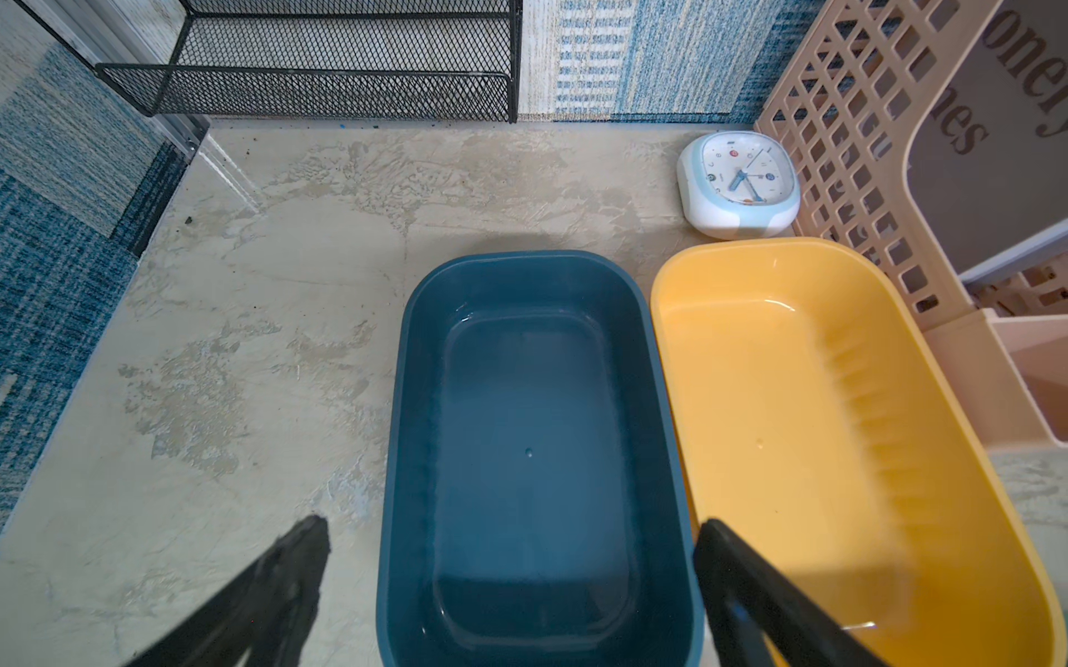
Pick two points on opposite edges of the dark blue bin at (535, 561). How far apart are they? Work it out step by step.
Actual span ≈ 16.3 cm
Opposite edges: (389, 459), (678, 459)
Span in the image = 678 − 389 = 289 px
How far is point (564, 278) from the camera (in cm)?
27.8
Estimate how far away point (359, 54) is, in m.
0.375
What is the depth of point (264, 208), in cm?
37.1
